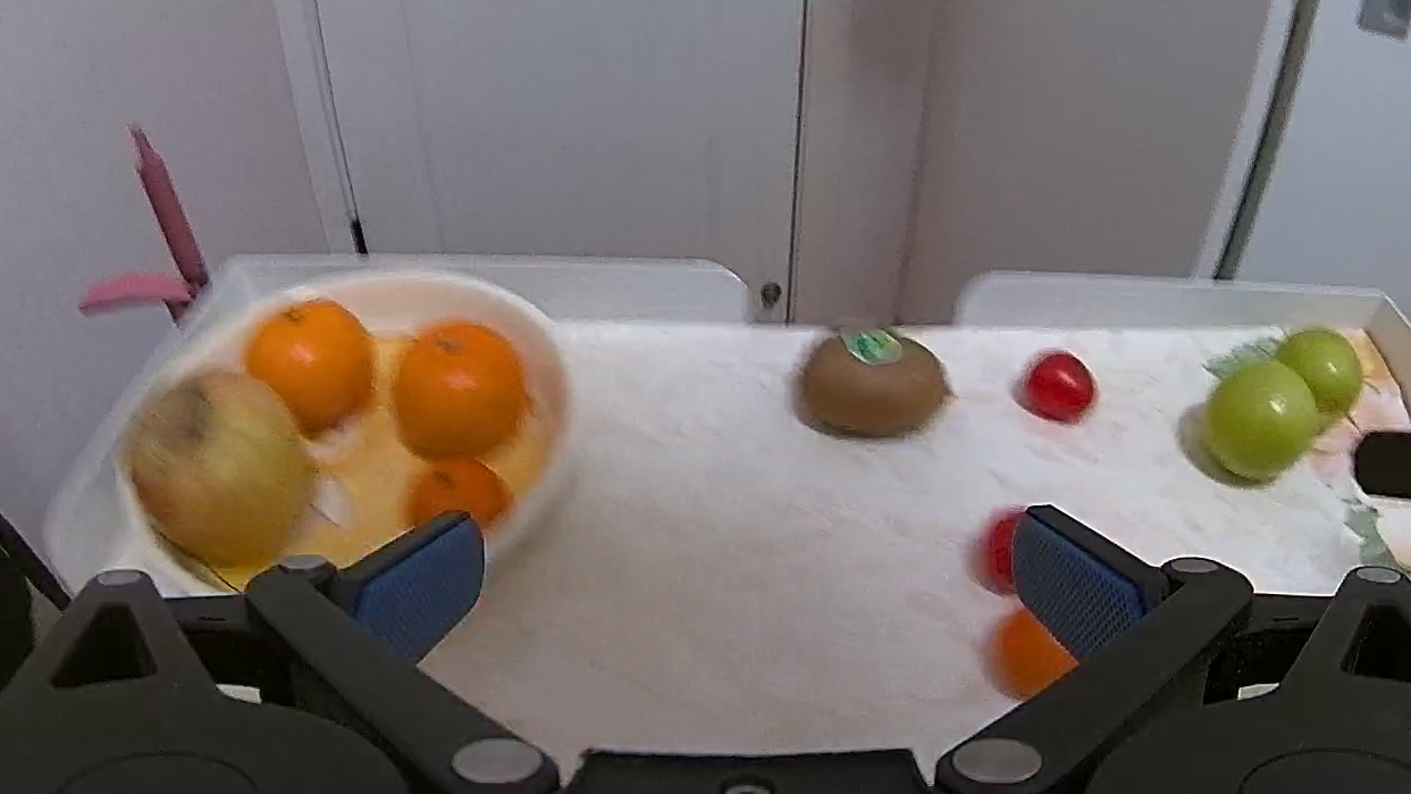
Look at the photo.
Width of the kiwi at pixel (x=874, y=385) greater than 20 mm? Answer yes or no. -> yes
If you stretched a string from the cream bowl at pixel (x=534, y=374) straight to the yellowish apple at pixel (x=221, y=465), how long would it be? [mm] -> 140 mm
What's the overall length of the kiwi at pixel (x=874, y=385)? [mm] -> 64 mm
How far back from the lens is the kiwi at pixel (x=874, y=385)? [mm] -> 336 mm
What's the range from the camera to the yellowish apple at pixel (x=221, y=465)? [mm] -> 243 mm
